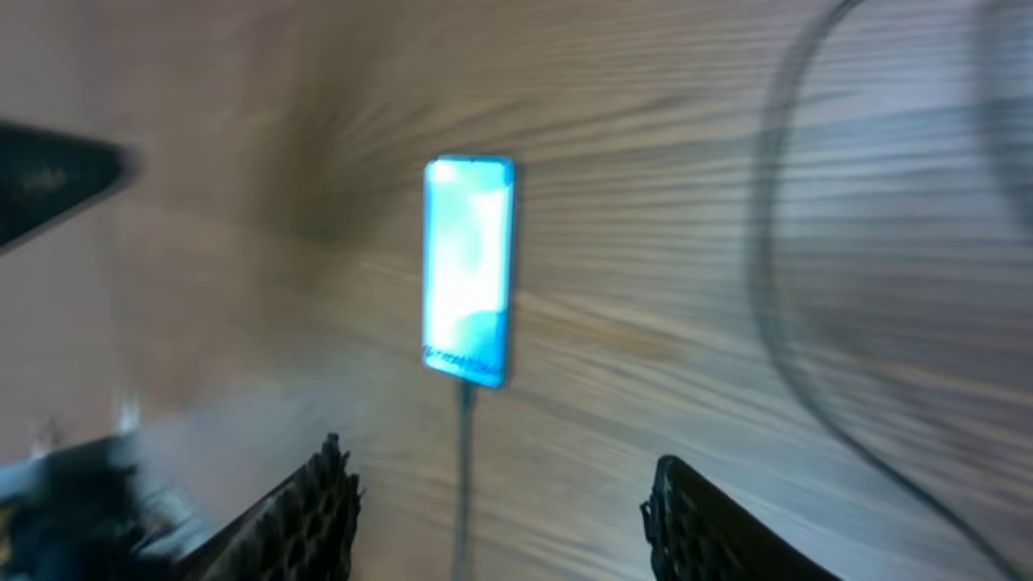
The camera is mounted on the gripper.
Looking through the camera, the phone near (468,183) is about 0.358 m away.
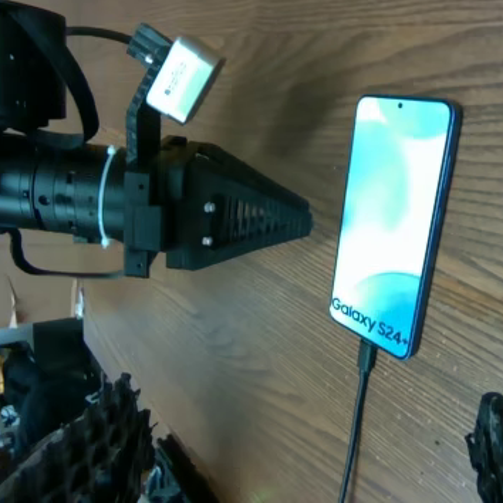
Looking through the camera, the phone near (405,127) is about 0.269 m away.
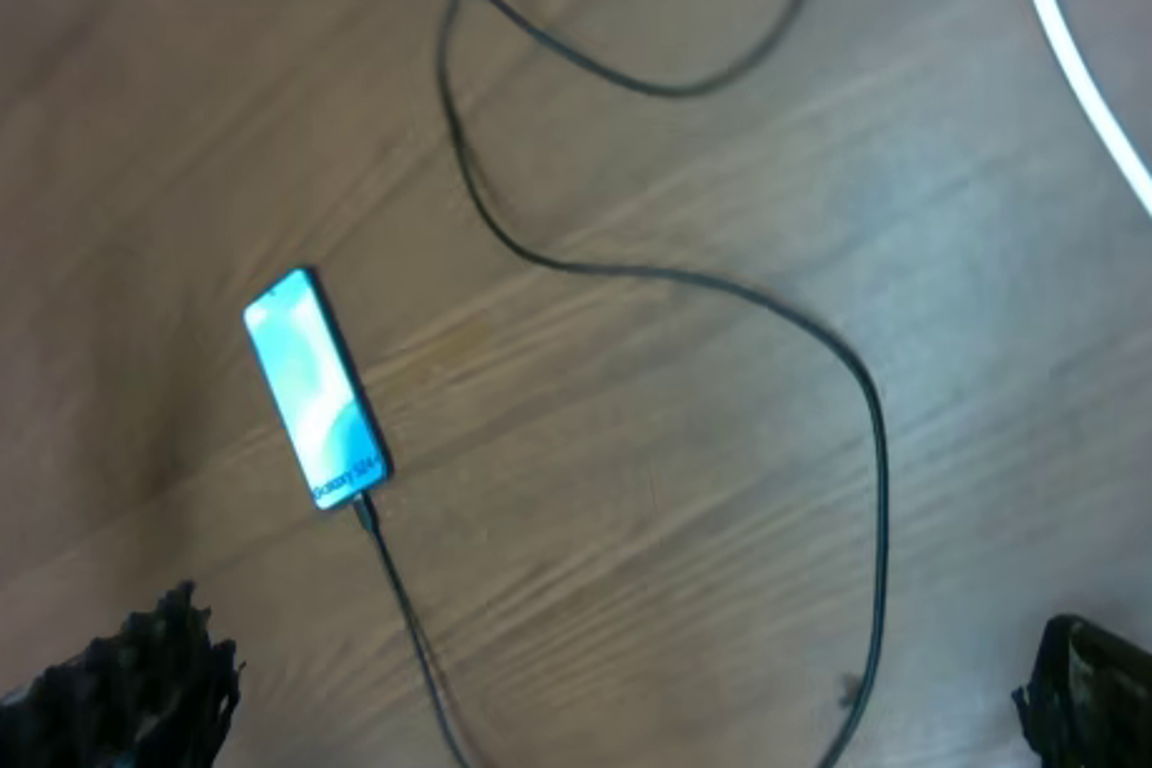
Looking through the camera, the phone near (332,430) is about 0.558 m away.
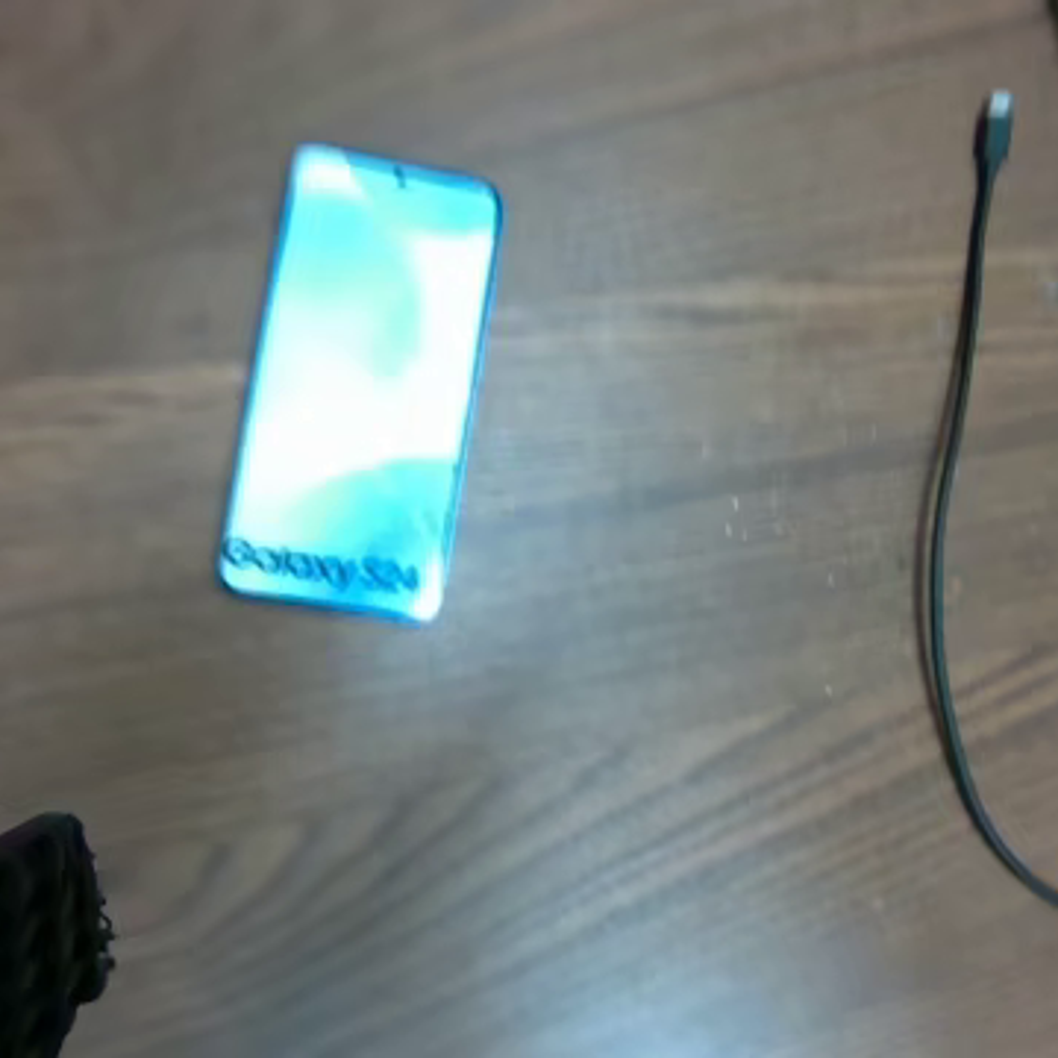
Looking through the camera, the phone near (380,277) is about 0.332 m away.
